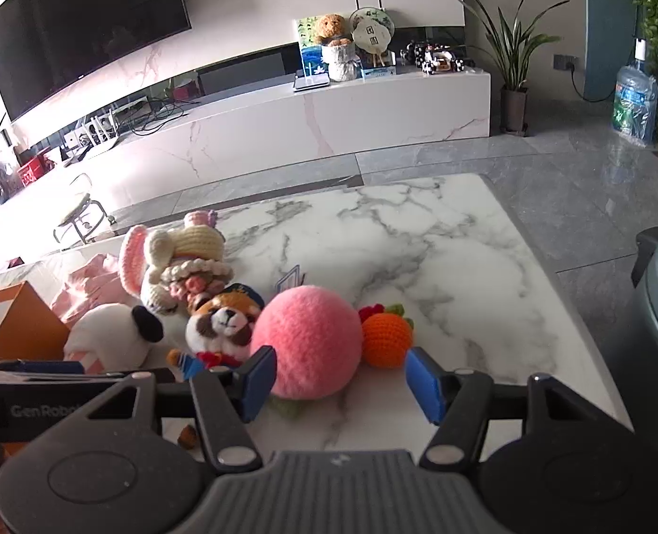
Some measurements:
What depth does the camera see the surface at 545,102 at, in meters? 1.55
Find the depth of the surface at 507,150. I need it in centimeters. 131
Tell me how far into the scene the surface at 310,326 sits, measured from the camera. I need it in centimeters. 22
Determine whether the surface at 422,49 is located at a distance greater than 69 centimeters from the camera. Yes
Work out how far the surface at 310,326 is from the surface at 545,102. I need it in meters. 2.03
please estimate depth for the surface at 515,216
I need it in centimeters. 37
